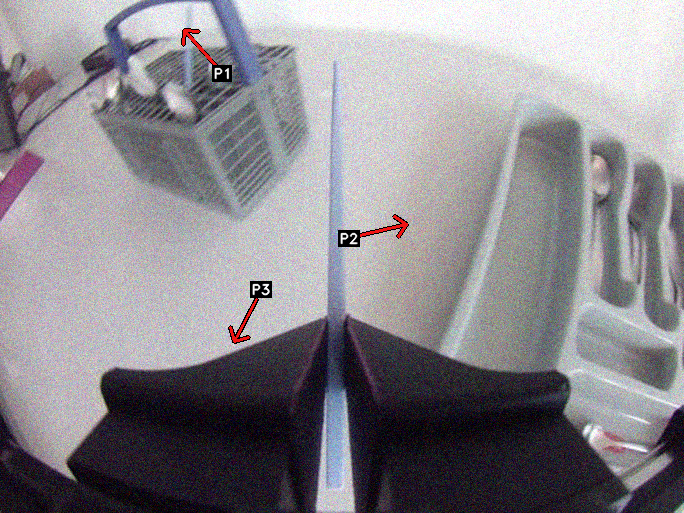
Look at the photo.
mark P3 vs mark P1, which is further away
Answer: Mark P1.
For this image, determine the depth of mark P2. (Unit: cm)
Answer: Approximately 29.1 cm.
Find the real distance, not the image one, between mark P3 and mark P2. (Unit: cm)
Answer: Approximately 18.1 cm.
